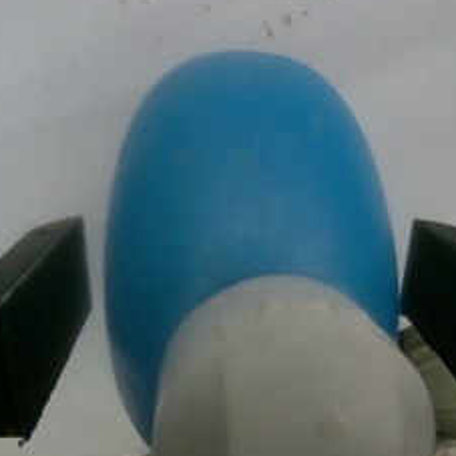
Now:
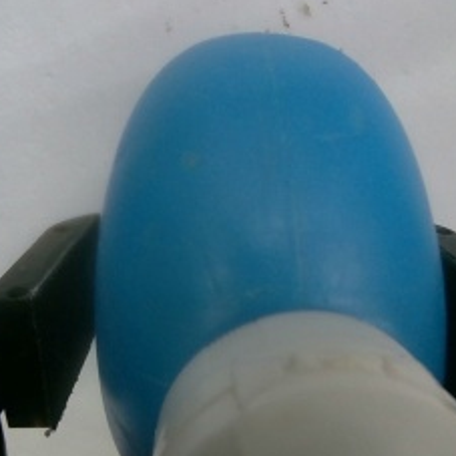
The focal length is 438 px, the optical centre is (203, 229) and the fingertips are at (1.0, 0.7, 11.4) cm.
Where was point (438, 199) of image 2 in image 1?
[418, 195]
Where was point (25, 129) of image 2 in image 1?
[25, 137]
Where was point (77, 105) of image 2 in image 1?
[75, 113]
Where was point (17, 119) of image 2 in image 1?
[17, 128]
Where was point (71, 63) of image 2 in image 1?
[68, 74]
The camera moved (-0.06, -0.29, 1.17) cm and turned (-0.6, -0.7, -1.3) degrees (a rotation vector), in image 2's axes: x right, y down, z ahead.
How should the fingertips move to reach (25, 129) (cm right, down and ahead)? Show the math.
In image 1: (25, 137)
Lens distortion: small
Corrected for the turn = (25, 137) rotated by (0.6, 0.7, 1.3) degrees = (33, 129)
Disparity in x = 33 - 25 = 8 px, too small to triangulate
Depth ~ 20.7 cm
Right of the camera = (x - centre x) * depth / focal length = (25 - 203) * 20.7 / 438 = -8.4 cm
Down from the camera = (y - centre y) * depth / focal length = (129 - 229) * 20.7 / 438 = -4.7 cm
From the fingertips = (right, down, depth) - fingertips = (-8.4, -4.7, 20.7) - (1.0, 0.7, 11.4) = (-9.4, -5.4, 9.3) cm
If I closed now, would that point be between the fingertips? no
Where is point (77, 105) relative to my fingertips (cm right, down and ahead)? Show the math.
In image 1: (75, 113)
Lens distortion: small
Corrected for the turn = (75, 113) rotated by (0.6, 0.7, 1.3) degrees = (83, 106)
Disparity in x = 83 - 77 = 6 px, too small to triangulate
Depth ~ 20.6 cm
Right of the camera = (x - centre x) * depth / focal length = (77 - 203) * 20.6 / 438 = -5.9 cm
Down from the camera = (y - centre y) * depth / focal length = (105 - 229) * 20.6 / 438 = -5.8 cm
From the fingertips = (right, down, depth) - fingertips = (-5.9, -5.8, 20.6) - (1.0, 0.7, 11.4) = (-6.9, -6.5, 9.2) cm
If I closed now, would that point be between the fingertips? no
